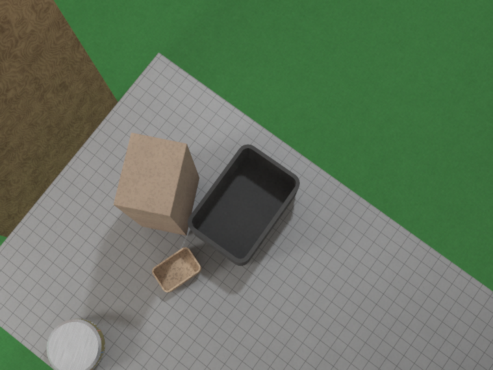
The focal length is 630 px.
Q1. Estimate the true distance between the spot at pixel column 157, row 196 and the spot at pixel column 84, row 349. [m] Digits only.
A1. 0.312

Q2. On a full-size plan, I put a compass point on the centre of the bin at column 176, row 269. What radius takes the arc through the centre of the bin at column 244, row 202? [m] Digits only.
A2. 0.148

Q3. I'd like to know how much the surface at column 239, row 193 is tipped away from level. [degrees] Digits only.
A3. 0

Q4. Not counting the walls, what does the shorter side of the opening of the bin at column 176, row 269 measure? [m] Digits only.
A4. 0.042

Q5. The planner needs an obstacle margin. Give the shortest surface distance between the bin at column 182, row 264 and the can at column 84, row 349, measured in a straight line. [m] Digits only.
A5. 0.118

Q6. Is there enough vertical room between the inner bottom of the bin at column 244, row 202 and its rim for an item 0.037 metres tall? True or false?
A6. true

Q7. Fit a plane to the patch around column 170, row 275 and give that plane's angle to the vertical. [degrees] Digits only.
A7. 90

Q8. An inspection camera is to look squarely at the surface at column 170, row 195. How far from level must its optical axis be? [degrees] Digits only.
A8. 89

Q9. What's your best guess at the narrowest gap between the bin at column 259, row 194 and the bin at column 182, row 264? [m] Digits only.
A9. 0.024

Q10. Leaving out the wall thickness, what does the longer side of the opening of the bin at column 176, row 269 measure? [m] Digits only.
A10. 0.065

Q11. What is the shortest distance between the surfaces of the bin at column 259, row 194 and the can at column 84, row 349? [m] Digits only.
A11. 0.212

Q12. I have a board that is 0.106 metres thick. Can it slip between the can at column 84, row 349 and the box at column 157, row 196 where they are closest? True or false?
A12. true

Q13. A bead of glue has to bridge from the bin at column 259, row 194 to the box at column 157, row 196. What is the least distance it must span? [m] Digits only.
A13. 0.005

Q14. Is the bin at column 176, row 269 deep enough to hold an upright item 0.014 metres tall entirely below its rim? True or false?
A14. true

